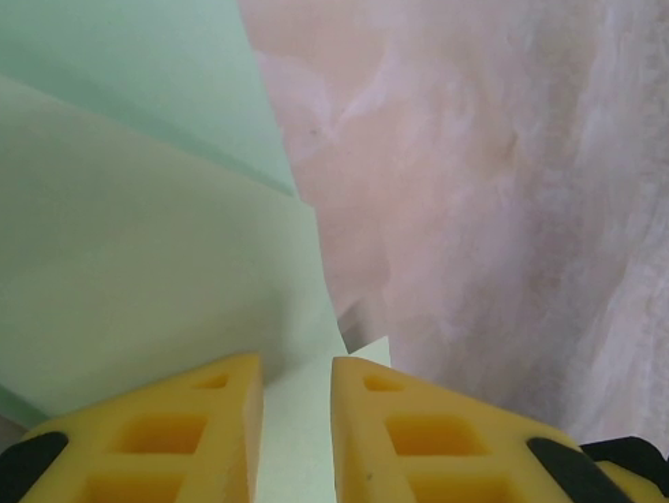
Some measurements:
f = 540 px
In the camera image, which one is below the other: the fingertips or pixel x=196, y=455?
pixel x=196, y=455
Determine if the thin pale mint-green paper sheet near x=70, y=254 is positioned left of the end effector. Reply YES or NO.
YES
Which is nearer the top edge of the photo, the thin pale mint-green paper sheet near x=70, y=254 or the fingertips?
the thin pale mint-green paper sheet near x=70, y=254
